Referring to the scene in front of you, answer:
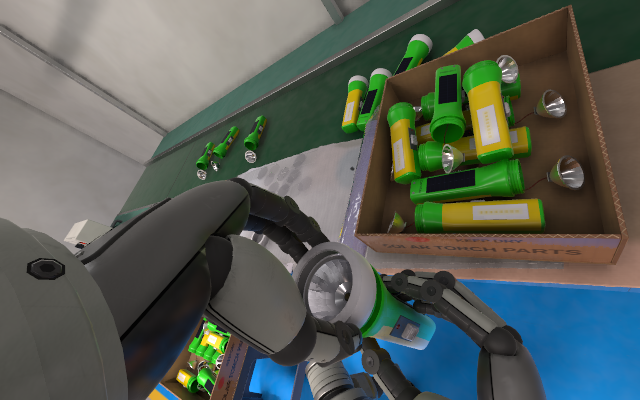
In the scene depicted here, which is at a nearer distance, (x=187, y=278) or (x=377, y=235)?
(x=187, y=278)

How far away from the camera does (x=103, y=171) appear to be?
94.11 inches

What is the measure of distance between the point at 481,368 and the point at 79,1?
1873 millimetres

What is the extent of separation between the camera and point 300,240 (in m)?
0.171

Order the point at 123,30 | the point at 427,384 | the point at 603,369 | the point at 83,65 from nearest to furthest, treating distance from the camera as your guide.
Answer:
1. the point at 603,369
2. the point at 427,384
3. the point at 123,30
4. the point at 83,65

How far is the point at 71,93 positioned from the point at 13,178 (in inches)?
32.17

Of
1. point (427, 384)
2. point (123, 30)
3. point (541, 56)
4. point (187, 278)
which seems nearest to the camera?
point (187, 278)

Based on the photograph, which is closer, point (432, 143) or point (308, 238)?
point (308, 238)

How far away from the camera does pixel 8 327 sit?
0.092ft

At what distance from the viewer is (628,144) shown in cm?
30.9

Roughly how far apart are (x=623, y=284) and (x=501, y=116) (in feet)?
0.712

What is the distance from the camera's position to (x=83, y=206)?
225.4 cm

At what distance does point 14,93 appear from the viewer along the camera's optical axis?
6.519 feet

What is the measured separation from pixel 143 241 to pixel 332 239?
0.459 meters

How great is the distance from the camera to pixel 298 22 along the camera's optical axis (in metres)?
1.076

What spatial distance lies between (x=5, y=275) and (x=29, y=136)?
306.0 centimetres

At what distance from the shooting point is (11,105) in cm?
200.1

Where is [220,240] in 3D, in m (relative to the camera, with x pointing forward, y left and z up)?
(0.077, 0.029, -0.012)

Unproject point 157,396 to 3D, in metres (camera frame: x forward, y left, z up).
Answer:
(1.797, 1.113, -1.346)

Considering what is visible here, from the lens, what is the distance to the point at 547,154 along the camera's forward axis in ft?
1.145

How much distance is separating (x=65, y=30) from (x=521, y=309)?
239.9cm

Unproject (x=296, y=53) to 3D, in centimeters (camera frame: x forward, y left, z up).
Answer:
(112.9, 10.1, 63.0)

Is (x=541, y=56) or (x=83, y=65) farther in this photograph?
(x=83, y=65)
